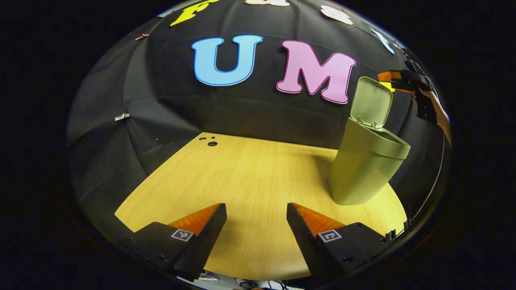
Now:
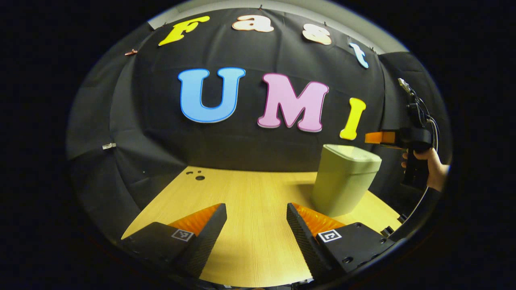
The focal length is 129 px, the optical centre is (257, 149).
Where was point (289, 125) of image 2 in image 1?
[312, 92]
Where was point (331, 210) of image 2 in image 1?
[347, 197]
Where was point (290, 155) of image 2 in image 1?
[311, 126]
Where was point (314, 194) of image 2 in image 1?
[331, 175]
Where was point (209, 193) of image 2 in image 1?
[218, 160]
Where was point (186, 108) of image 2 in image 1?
[199, 73]
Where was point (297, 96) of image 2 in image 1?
[321, 63]
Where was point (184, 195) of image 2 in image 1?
[192, 161]
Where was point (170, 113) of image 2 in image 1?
[184, 80]
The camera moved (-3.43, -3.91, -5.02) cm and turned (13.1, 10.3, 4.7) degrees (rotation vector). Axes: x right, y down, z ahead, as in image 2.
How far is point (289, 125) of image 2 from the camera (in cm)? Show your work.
Same point in image 1: (312, 92)
Lens distortion: too large to triangulate
Estimated depth ≈ 63.2 cm
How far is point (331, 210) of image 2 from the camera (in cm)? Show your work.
Same point in image 1: (347, 197)
Lens distortion: too large to triangulate
Estimated depth ≈ 38.1 cm
